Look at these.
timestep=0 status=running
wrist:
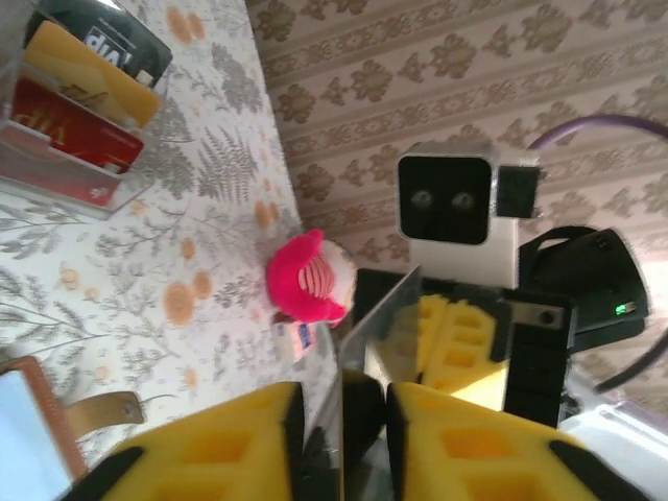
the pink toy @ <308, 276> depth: 52.9 cm
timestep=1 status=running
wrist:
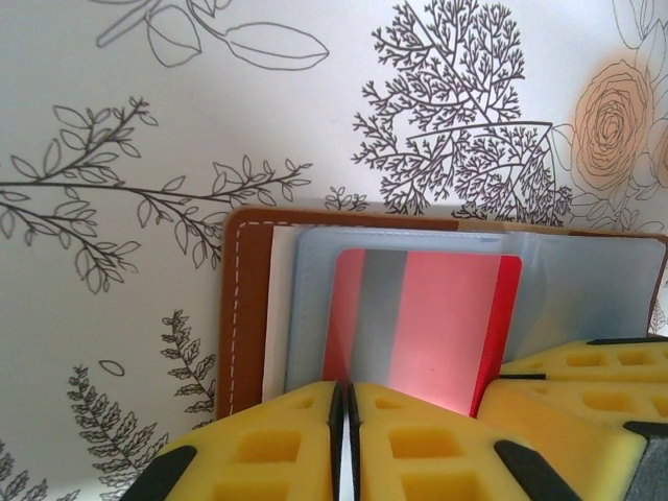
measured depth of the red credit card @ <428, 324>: 10.1 cm
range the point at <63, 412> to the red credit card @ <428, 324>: 8.0 cm
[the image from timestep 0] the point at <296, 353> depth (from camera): 52.6 cm
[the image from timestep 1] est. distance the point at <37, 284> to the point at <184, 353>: 2.9 cm
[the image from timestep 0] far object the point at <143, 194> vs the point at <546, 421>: the point at <143, 194>
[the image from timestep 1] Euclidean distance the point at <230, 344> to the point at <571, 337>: 10.8 cm
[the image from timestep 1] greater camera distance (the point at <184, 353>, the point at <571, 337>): the point at <571, 337>
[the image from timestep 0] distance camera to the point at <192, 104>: 44.1 cm
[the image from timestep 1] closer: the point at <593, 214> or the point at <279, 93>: the point at <279, 93>
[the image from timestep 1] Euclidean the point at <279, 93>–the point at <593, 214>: 11.2 cm
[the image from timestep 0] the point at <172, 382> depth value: 33.9 cm
